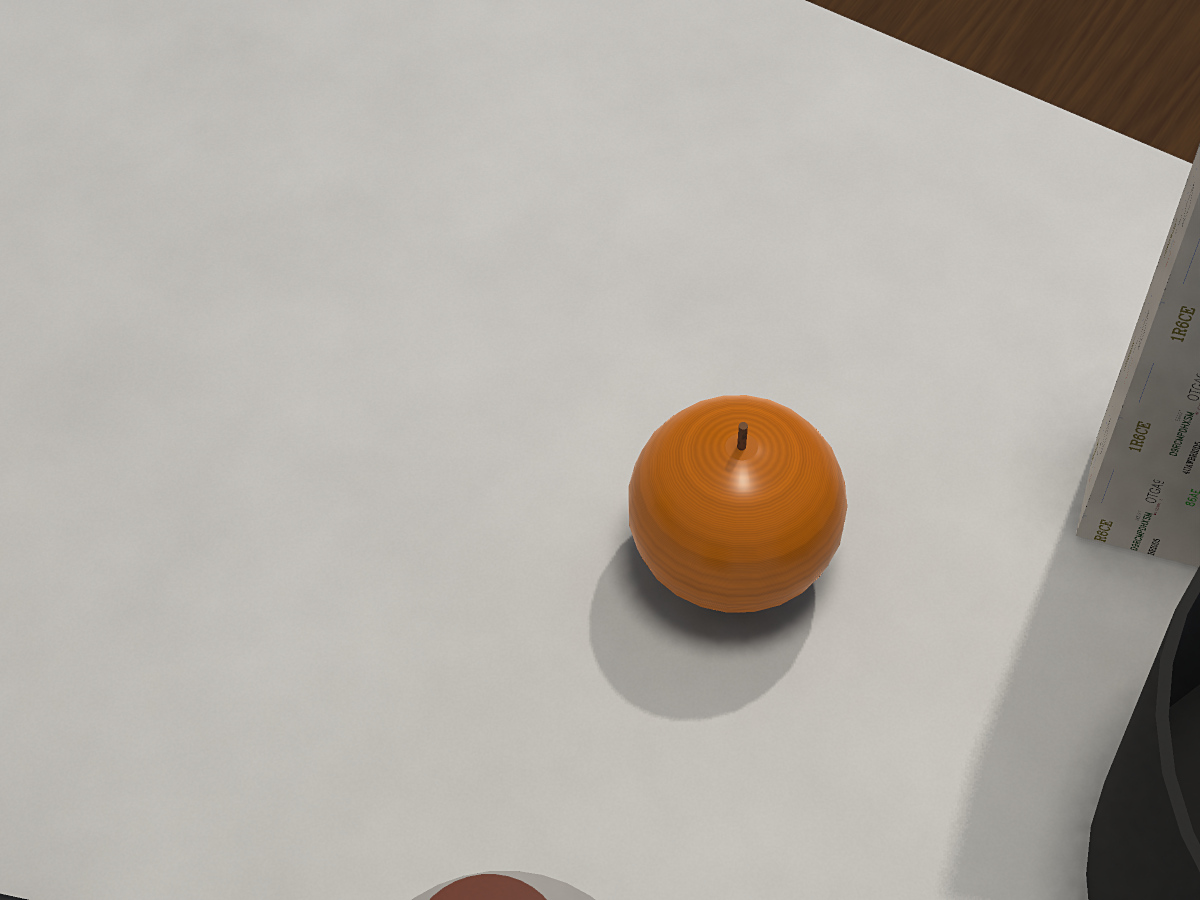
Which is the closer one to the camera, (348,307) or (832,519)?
(832,519)

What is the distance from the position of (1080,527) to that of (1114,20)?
4.034ft

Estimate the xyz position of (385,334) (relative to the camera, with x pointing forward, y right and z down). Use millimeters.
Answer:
(628, -71, -38)

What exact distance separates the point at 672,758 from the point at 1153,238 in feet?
0.83

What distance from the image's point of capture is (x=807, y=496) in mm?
528

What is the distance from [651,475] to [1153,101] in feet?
4.04

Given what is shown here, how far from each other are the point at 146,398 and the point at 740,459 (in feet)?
0.67

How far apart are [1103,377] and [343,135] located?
0.906 feet

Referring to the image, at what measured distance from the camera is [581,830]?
528 mm

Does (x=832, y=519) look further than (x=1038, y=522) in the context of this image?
No

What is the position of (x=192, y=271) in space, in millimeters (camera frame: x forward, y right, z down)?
(644, -138, -60)

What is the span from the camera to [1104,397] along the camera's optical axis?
1.998ft

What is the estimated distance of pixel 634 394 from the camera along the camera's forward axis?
0.61m

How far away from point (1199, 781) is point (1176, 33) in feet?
4.23

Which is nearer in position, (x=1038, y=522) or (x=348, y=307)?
(x=1038, y=522)

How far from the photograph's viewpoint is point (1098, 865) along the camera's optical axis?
0.50 m

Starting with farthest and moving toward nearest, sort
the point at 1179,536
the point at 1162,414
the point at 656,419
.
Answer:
the point at 656,419, the point at 1179,536, the point at 1162,414

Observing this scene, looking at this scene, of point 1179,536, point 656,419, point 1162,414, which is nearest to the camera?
point 1162,414

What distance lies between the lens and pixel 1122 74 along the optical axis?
1655 mm

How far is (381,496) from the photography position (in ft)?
1.94

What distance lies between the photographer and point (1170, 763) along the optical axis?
17.07 inches

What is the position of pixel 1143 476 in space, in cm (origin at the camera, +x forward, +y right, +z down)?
(54.6, 15.5, 0.8)

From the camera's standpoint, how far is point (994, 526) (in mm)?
582
